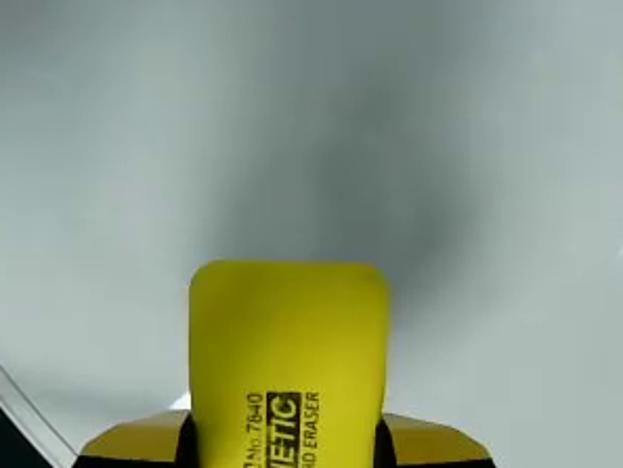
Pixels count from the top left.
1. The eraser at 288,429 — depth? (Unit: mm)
91 mm
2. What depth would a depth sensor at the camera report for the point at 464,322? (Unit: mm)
174 mm
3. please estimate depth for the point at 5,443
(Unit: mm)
162 mm
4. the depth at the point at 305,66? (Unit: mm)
170 mm
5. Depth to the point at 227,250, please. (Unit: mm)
168 mm
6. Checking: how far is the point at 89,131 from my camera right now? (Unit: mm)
165 mm
